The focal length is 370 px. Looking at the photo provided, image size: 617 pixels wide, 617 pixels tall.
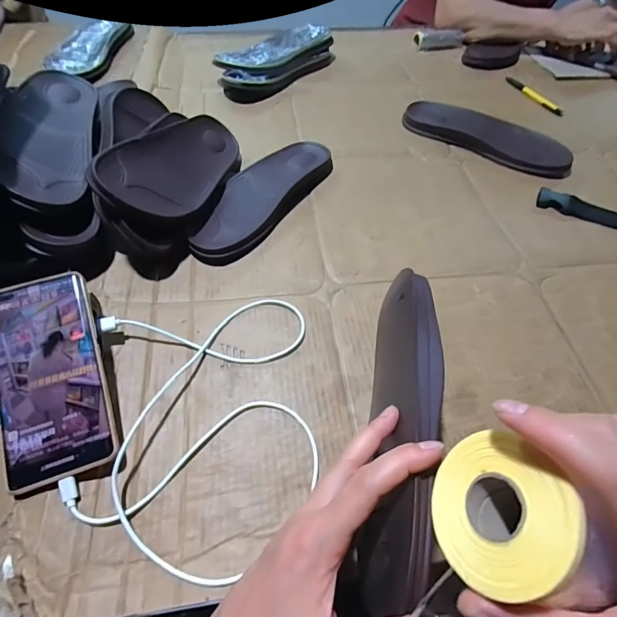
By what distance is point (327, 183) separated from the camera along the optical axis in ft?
1.721

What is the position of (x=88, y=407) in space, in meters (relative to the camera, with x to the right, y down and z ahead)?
(-0.172, 0.077, 0.293)

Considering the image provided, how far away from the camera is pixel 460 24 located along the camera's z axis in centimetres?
80.6

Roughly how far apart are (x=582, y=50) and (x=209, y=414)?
1.030 m

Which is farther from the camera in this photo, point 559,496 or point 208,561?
point 208,561

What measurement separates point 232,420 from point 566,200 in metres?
0.508

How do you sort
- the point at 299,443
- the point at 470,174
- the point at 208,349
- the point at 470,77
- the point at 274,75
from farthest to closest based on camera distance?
the point at 470,77 > the point at 274,75 > the point at 470,174 > the point at 208,349 > the point at 299,443

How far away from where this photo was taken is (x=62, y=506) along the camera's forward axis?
271 mm

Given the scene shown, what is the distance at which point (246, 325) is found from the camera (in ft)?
1.246

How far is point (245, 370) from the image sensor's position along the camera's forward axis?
1.154ft

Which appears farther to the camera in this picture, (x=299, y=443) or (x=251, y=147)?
(x=251, y=147)

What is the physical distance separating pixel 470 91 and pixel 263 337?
0.671 metres

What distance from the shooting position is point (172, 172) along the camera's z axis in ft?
1.419

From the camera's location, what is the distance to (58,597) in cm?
24.5

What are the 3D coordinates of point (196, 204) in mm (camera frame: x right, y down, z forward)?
(-130, -121, 435)

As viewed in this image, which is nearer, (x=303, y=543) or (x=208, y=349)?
(x=303, y=543)

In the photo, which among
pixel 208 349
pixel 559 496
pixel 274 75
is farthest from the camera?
pixel 274 75

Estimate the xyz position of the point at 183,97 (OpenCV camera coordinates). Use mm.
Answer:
(-218, -367, 649)

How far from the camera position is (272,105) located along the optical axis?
2.134ft

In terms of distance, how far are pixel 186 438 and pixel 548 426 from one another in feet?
0.881

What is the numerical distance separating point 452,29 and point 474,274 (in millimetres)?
704

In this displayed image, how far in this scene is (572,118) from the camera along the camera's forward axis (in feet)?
2.152

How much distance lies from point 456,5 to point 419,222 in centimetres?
62.6
